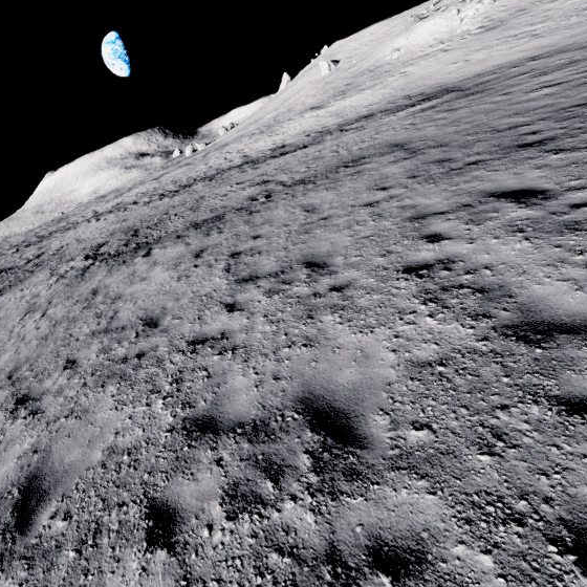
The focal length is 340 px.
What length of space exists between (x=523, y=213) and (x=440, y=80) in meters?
26.9

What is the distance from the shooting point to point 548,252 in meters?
4.54

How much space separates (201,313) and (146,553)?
182 inches

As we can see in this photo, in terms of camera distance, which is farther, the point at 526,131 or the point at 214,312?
the point at 526,131

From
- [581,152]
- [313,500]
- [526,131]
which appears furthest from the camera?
[526,131]

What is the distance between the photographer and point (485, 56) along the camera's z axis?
26.5m

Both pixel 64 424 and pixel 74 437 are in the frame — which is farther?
pixel 64 424

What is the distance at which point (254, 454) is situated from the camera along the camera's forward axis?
12.0 feet

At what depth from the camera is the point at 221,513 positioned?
10.6ft

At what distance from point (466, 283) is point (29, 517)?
6390mm

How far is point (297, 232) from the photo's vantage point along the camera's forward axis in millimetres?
9444

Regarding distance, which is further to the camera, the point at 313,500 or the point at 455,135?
the point at 455,135

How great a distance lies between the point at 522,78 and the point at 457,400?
19219mm

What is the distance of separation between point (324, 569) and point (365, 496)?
23.7 inches

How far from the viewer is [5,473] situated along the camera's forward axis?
5.25 m

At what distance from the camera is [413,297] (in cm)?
489

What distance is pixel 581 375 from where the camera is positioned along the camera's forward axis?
9.59 feet

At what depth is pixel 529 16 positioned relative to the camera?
3035 centimetres

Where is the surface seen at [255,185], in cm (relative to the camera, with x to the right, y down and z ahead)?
(-209, -605, 1875)

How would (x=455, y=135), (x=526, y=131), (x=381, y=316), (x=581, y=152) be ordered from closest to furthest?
(x=381, y=316) → (x=581, y=152) → (x=526, y=131) → (x=455, y=135)

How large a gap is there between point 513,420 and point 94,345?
27.8 ft

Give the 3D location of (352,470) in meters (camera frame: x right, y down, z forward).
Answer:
(0.55, 1.61, 3.04)

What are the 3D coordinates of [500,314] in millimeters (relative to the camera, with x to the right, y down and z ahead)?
(2494, 255, 3935)
